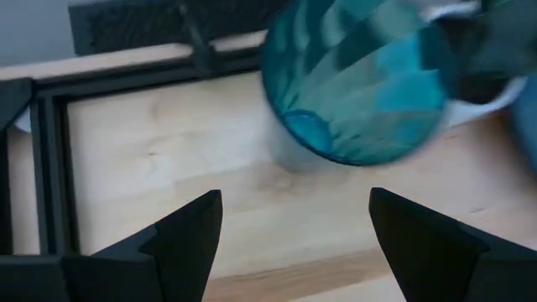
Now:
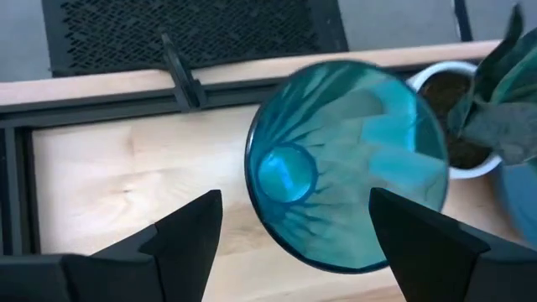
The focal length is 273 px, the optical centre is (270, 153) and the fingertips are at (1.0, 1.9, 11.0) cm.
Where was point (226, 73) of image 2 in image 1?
[240, 40]
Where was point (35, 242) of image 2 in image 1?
[72, 208]
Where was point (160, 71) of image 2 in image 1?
[180, 43]
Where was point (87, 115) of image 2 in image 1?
[116, 84]
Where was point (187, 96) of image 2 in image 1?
[205, 63]
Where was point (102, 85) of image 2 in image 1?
[128, 57]
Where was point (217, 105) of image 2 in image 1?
[233, 70]
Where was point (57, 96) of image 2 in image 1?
[89, 69]
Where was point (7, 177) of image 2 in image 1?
[48, 141]
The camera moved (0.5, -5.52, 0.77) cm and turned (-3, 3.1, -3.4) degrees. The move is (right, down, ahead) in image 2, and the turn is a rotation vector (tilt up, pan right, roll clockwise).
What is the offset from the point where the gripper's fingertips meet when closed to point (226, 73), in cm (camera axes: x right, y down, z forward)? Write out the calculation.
Match in image 1: (240, 40)
Lens distortion: small
Corrected for the turn = (240, 40) rotated by (3, -3.1, 3.4) degrees = (231, 20)
Parallax in y = 20 - 73 = -53 px
Pixels from centre = 20 - 153 = -133 px
Depth = (focal length * move down - pixels from centre * move ahead) / parallax = (273 * (-5.52) - (-133) * 0.77) / (-53) = (-1506.96 - (-102.41)) / (-53) = -1404.55 / (-53) = 26.5 cm
Right of the camera: about -4.4 cm
Down from the camera: about -7.9 cm
From the fingertips = (right, down, depth) - fingertips = (-4.4, -7.9, 26.5) - (1.0, 1.9, 11.0) = (-5.4, -9.8, 15.5) cm
Is that point where the fingertips would close? no
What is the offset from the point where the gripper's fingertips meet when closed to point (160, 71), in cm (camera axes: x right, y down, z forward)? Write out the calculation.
Match in image 1: (180, 43)
Lens distortion: small
Corrected for the turn = (180, 43) rotated by (3, -3.1, 3.4) degrees = (168, 18)
Parallax in y = 18 - 71 = -53 px
Pixels from centre = 18 - 153 = -135 px
Depth = (focal length * move down - pixels from centre * move ahead) / parallax = (273 * (-5.52) - (-135) * 0.77) / (-53) = (-1506.96 - (-103.95)) / (-53) = -1403.01 / (-53) = 26.5 cm
Right of the camera = (x - centre x) * depth / focal length = (160 - 270) * 26.5 / 273 = -10.7 cm
Down from the camera = (y - centre y) * depth / focal length = (71 - 153) * 26.5 / 273 = -8.0 cm
From the fingertips = (right, down, depth) - fingertips = (-10.7, -8.0, 26.5) - (1.0, 1.9, 11.0) = (-11.7, -9.9, 15.5) cm
Is that point where the fingertips would close? no
